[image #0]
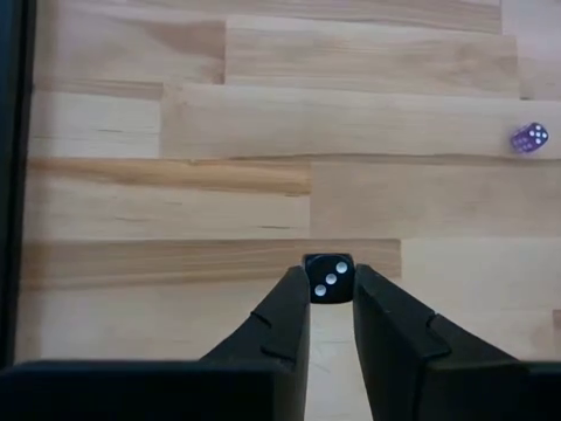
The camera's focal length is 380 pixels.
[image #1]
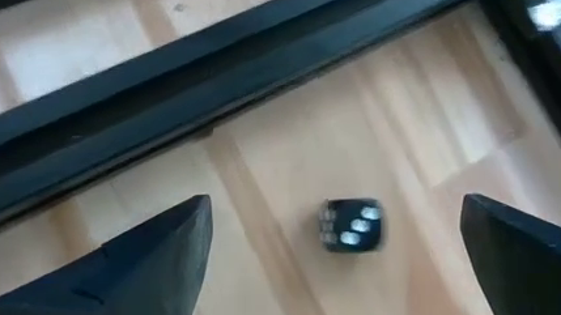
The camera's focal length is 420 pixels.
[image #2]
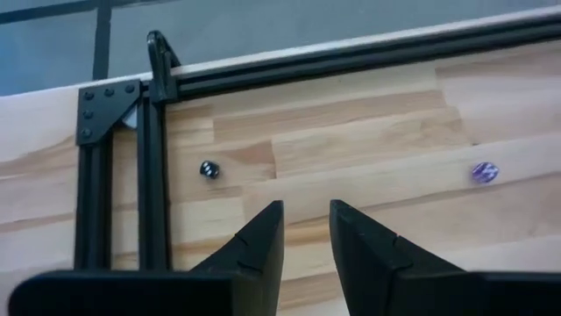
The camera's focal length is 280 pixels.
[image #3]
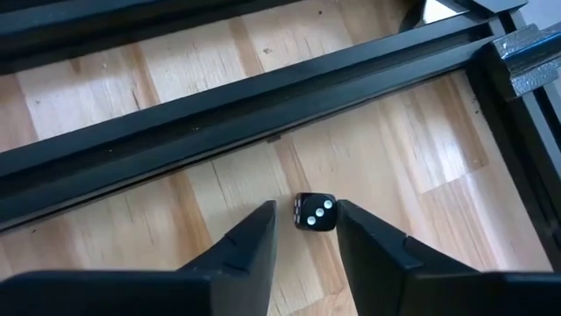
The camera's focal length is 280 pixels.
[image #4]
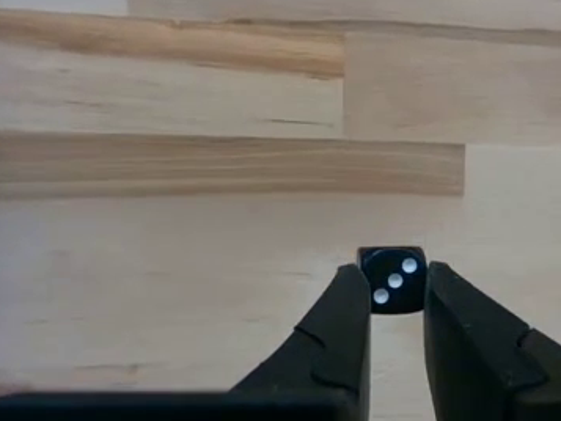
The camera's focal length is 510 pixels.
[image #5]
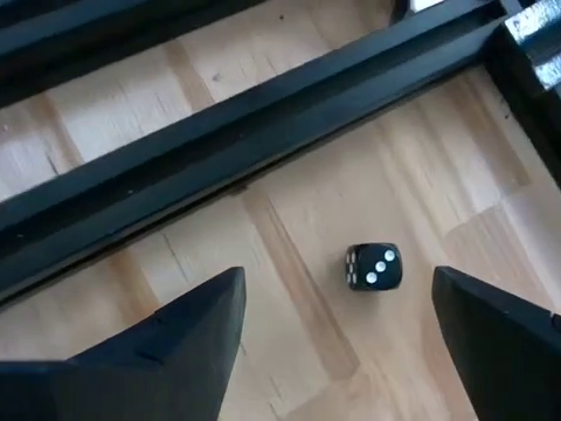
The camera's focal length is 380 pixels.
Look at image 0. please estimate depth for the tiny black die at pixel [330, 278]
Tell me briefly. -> About 99 mm from the camera.
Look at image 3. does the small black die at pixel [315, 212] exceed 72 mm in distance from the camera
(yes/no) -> yes
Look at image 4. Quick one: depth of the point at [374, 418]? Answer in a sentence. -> Its depth is about 212 mm.
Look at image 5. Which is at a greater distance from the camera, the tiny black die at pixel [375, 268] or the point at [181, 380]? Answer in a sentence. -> The tiny black die at pixel [375, 268] sits farther back.
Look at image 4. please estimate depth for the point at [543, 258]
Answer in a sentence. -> It's 211 mm away.
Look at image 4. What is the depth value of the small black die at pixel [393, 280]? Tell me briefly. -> Estimated at 101 mm.
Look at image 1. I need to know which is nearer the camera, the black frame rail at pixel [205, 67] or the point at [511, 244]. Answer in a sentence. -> That's the point at [511, 244].
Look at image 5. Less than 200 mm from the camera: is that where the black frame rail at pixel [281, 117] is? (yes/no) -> yes
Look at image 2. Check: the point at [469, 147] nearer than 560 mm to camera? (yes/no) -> yes
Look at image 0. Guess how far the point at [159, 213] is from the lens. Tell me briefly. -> Roughly 206 mm.
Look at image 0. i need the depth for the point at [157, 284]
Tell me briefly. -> 202 mm or so.
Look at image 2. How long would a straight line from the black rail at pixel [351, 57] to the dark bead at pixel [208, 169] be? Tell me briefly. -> Somewhere around 174 mm.
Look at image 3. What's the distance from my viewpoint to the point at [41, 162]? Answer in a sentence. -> The point at [41, 162] sits about 83 mm away.
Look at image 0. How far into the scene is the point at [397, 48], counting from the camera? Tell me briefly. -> Roughly 230 mm.
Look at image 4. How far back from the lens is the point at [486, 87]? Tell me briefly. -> Around 206 mm.
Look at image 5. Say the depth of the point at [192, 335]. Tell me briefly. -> 69 mm.
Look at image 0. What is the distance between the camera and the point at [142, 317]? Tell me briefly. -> Maybe 200 mm.
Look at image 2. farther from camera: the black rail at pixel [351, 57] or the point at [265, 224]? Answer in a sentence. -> That's the black rail at pixel [351, 57].
